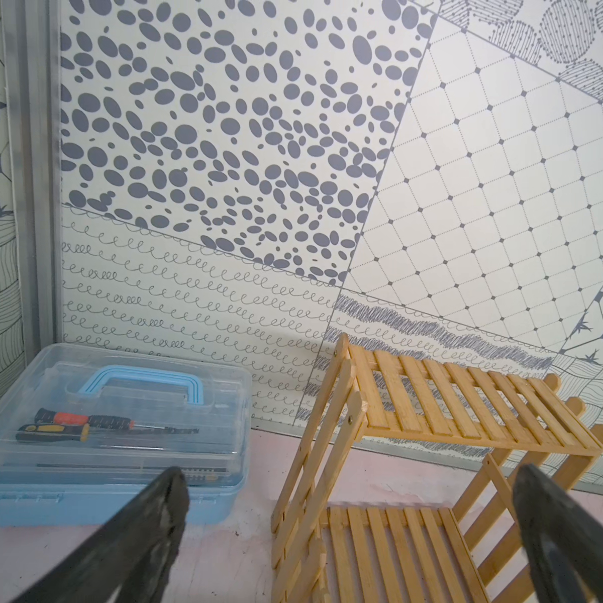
the screwdriver seen at x=103, y=421 depth along approach from the gripper tips = 8.9 inches
the screwdriver seen at x=103, y=421 lateral side vs the fingertips = Left
